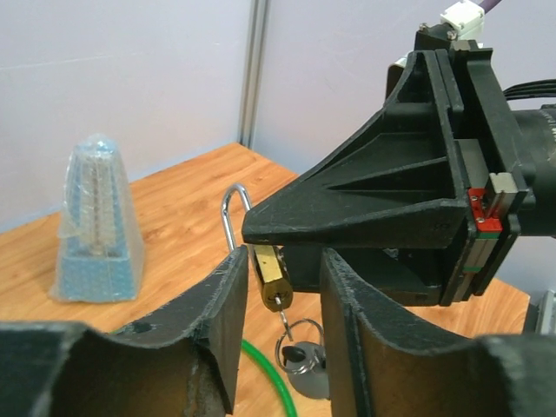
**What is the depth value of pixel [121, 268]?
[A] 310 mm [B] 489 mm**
[B] 489 mm

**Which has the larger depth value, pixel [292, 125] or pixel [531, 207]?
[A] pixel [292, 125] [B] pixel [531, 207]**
[A] pixel [292, 125]

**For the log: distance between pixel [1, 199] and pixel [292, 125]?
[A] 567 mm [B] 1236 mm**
[A] 567 mm

